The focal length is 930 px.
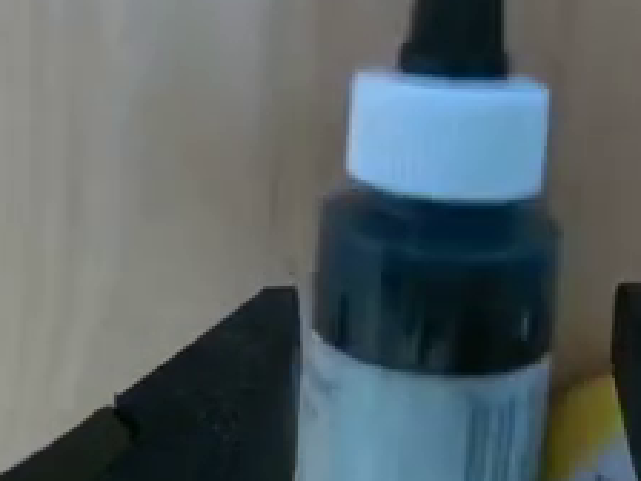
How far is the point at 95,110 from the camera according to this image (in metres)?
0.149

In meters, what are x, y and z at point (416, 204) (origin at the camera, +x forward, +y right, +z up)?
(0.120, 0.013, 0.005)

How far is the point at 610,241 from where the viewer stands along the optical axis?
0.148m

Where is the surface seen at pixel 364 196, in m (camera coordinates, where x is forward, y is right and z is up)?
(0.123, 0.006, 0.006)

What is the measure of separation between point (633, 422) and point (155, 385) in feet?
0.170

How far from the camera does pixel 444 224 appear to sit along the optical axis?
120 millimetres

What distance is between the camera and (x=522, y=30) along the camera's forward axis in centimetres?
13.8

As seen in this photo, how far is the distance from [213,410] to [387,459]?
5.6 centimetres

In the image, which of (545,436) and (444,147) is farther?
(545,436)

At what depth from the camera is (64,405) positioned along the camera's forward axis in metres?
0.168

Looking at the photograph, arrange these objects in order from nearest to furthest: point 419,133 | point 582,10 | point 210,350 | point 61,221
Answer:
point 210,350 < point 419,133 < point 582,10 < point 61,221

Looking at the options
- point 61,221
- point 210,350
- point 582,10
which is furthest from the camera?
point 61,221

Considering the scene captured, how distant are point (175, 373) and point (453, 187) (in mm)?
49

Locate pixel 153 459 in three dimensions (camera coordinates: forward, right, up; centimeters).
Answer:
(6.8, -1.2, -1.5)

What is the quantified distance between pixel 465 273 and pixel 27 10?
80 millimetres

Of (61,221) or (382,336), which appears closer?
(382,336)

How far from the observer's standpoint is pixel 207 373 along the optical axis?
8.3cm

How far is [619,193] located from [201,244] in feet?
0.224

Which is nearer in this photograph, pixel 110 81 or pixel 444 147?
pixel 444 147

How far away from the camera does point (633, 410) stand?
0.100 metres

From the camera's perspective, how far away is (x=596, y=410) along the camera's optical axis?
141mm

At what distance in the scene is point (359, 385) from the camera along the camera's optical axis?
126 mm

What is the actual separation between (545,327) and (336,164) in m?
0.042
